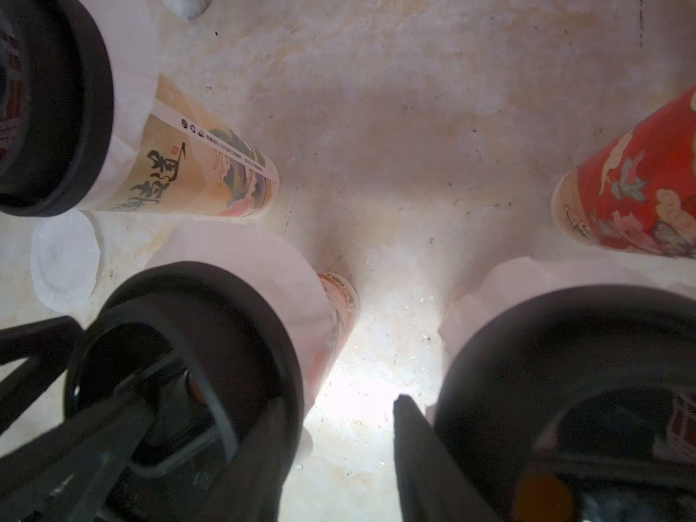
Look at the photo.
The camera is separated from the cream cup at <197, 167> by sixteen centimetres.
The z-distance from the camera to point <430, 496> is seven centimetres.
Of point <169, 178> and point <155, 462>, the one sitting further away is point <169, 178>.
Measured point to point, the cream cup at <197, 167> and point <30, 461> are fourteen centimetres apart.
The distance between the camera and point <55, 470> comes out to seven centimetres.
Going straight from point <430, 496> to point <68, 37> covers seventeen centimetres.
The distance of point <383, 210> from point <55, 470> is about twenty-three centimetres.
Point <383, 210> sits twenty-six centimetres from the camera.
